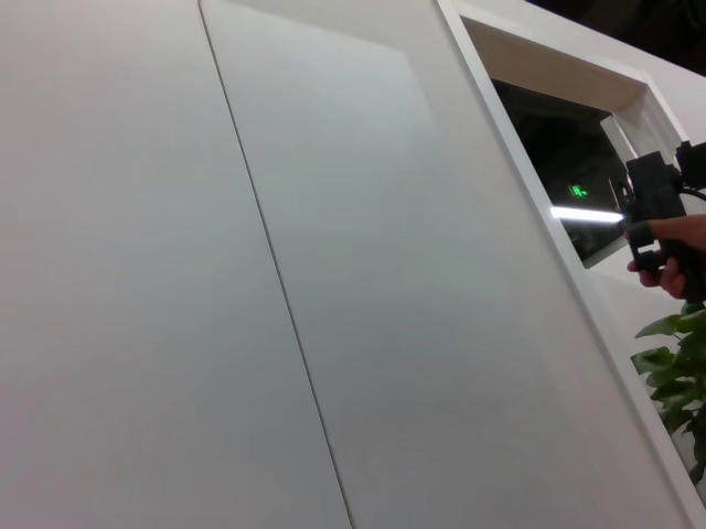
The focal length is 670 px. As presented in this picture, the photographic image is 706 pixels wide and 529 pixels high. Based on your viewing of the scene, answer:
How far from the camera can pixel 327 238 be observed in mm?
896

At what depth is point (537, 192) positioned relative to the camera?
1.301 meters

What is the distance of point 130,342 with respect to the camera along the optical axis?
664mm

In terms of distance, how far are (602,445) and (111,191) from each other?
83.7 cm

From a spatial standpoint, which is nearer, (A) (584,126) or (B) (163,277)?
(B) (163,277)

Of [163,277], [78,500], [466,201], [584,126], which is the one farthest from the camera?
[584,126]

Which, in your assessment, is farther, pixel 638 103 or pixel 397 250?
pixel 638 103

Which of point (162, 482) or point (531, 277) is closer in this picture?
point (162, 482)

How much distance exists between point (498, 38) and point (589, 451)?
3.380 feet

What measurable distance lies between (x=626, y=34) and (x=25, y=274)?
15.676 feet

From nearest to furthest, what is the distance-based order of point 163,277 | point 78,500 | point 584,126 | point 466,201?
point 78,500 → point 163,277 → point 466,201 → point 584,126

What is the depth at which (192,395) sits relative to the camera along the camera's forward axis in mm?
681

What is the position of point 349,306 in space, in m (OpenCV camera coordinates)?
(-0.015, 0.053, 0.868)

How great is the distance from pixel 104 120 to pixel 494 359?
0.630 m

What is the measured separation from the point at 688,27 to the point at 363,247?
4.775 metres

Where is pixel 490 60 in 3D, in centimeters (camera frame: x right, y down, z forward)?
(32.9, -52.3, 170.1)

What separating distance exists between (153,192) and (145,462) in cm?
29.8

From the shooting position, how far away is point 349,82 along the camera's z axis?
3.555 ft

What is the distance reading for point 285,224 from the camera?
860mm

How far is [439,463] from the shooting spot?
2.788 ft

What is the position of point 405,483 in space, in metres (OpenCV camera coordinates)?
(0.054, 0.260, 0.803)

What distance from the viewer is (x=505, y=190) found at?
1.244m

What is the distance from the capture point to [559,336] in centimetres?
114.6
